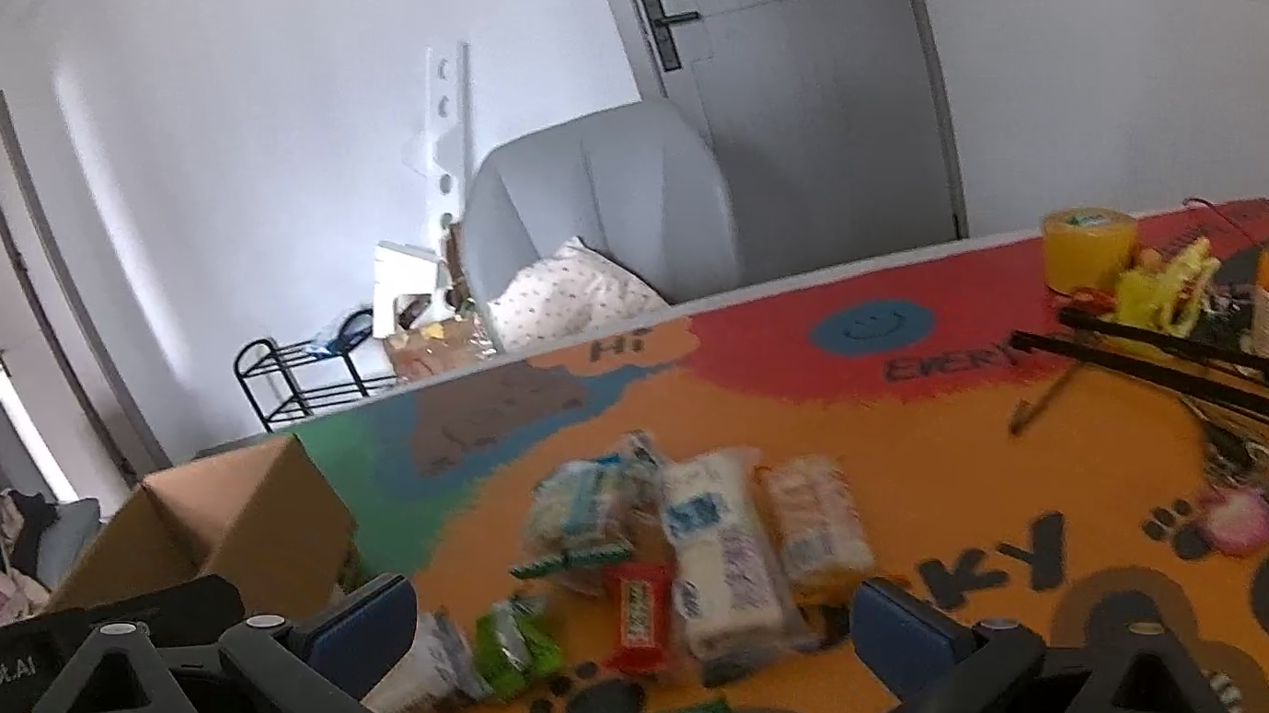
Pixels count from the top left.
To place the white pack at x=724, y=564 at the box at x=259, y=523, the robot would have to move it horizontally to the left in the image.
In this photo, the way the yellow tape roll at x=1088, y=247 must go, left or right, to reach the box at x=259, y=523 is left.
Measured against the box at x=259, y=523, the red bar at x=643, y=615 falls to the right in the image.
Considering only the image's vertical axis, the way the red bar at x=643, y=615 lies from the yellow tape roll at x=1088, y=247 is down.
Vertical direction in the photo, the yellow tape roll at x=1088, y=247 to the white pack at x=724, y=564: down.
